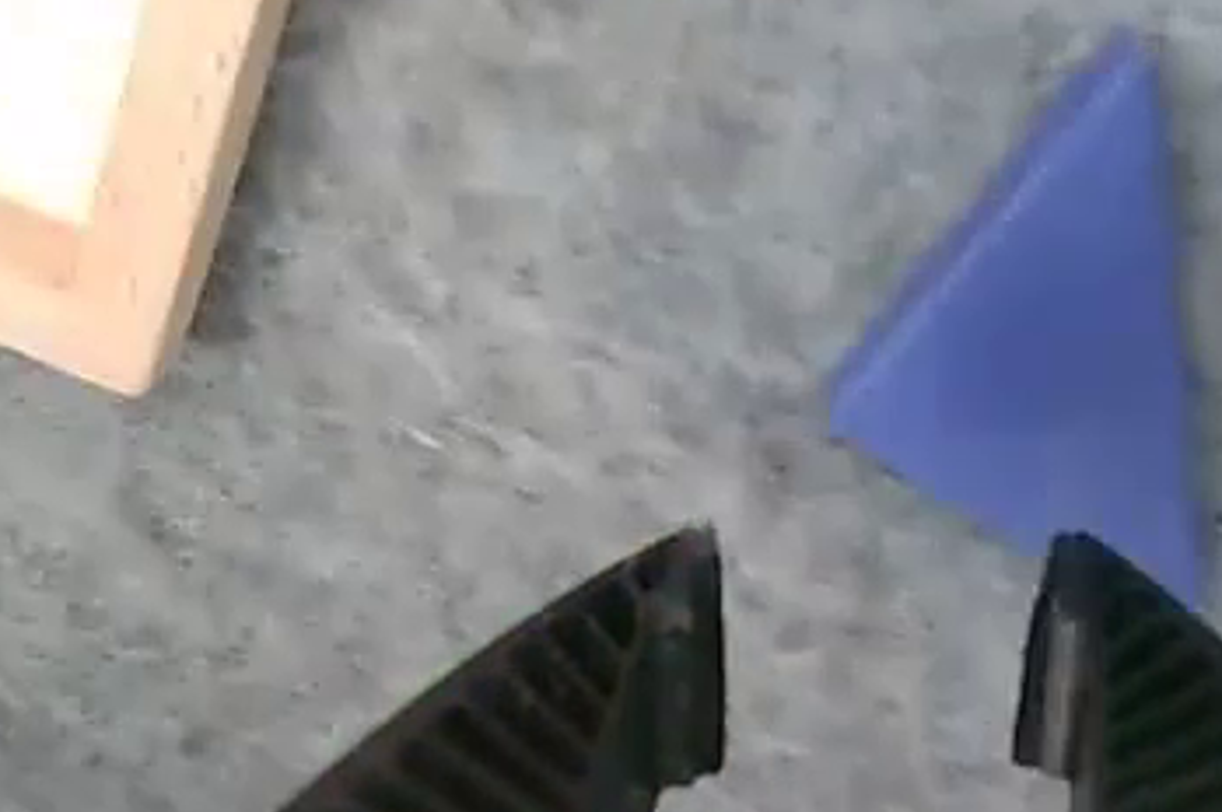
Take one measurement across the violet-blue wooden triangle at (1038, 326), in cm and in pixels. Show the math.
Real span ≈ 2.9 cm
Edges: (863, 340), (1184, 316)
Span in the image = √((1184 − 863)² + (340 − 316)²) = 322 px
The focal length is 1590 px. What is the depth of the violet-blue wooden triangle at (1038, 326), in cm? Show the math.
Distance from the camera = focal length × real span ÷ span in the image = 1590 × 2.9 ÷ 322 = 14.3 cm
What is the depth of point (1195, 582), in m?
0.16
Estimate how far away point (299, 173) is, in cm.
14.9
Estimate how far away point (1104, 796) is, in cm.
9.7
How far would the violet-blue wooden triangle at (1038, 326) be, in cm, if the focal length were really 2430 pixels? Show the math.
Distance from the camera = focal length × real span ÷ span in the image = 2430 × 2.9 ÷ 322 = 21.9 cm
